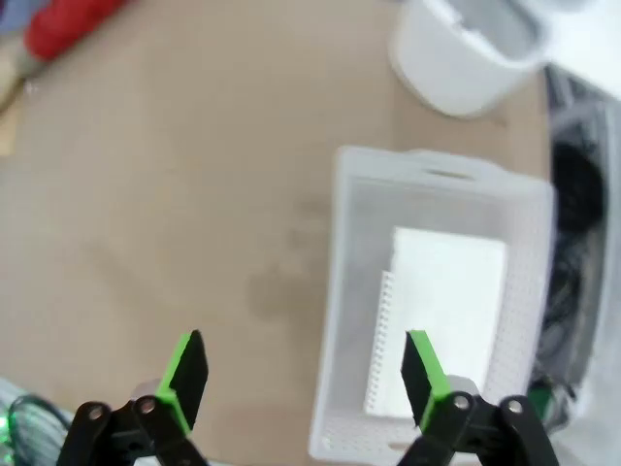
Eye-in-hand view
Compare the spot at (601,214) with the spot at (245,119): which one is closer to the camera?
The spot at (245,119)
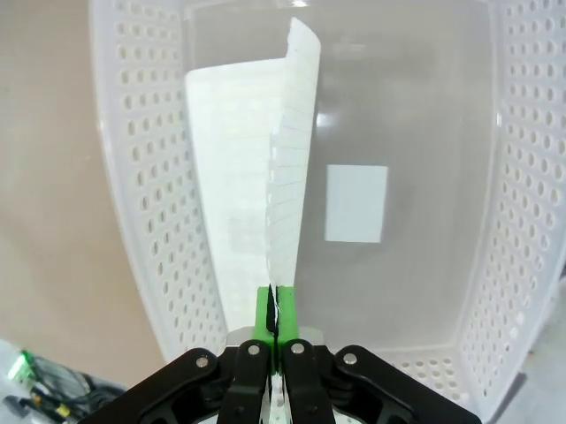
Compare the spot at (132,153) with the spot at (226,152): which one is closer to the camera?
The spot at (132,153)
